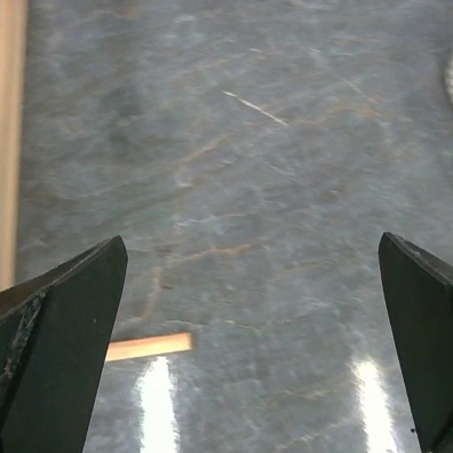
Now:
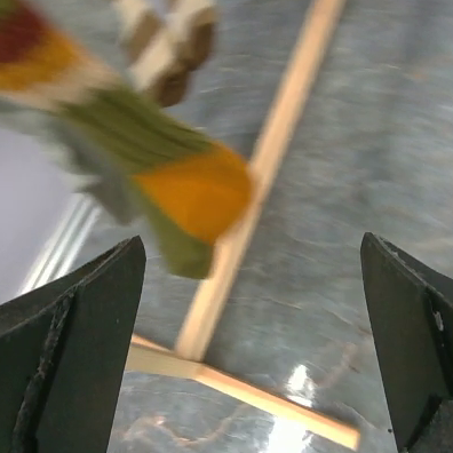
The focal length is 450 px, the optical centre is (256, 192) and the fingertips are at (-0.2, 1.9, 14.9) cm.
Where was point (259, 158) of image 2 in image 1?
out of view
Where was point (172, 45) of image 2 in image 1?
out of view
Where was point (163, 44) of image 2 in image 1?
out of view
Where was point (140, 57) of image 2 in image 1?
out of view
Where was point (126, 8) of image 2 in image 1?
out of view
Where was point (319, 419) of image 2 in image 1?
[151, 340]
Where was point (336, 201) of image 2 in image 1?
[95, 149]
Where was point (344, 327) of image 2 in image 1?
[145, 256]
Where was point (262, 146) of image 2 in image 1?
out of view
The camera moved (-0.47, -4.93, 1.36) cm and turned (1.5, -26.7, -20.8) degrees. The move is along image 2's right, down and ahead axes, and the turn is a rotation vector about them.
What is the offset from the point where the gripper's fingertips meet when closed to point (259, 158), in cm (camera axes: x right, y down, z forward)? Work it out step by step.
In image 1: out of view, so can't triangulate
Depth by eye: about 39.8 cm
Right of the camera = (x - centre x) * depth / focal length = (259 - 256) * 39.8 / 450 = 0.3 cm
Down from the camera = (y - centre y) * depth / focal length = (158 - 192) * 39.8 / 450 = -3.0 cm
From the fingertips = (right, down, depth) - fingertips = (0.3, -3.0, 39.8) - (-0.2, 1.9, 14.9) = (0.5, -4.9, 24.9) cm
Would closing now pinch that exact spot? no
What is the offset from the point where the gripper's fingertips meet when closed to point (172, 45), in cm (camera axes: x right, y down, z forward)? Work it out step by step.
In image 1: out of view, so can't triangulate
Depth by eye: about 36.4 cm
Right of the camera: about -6.9 cm
Down from the camera: about -12.0 cm
From the fingertips = (right, down, depth) - fingertips = (-6.9, -12.0, 36.4) - (-0.2, 1.9, 14.9) = (-6.7, -13.9, 21.5) cm
Would closing now pinch that exact spot? no
